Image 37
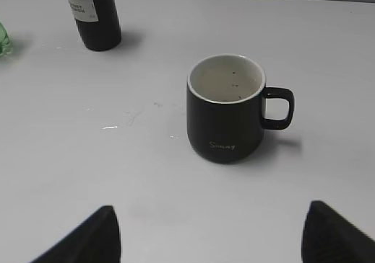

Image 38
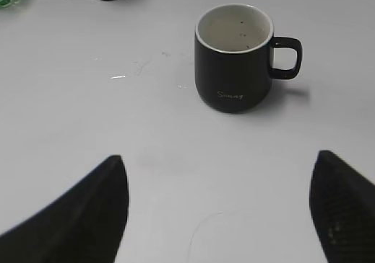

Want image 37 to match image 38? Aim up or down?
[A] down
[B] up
[A]
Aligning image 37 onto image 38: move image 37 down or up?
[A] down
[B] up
[B]
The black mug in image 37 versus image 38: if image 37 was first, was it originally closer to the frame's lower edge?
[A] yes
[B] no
[A]
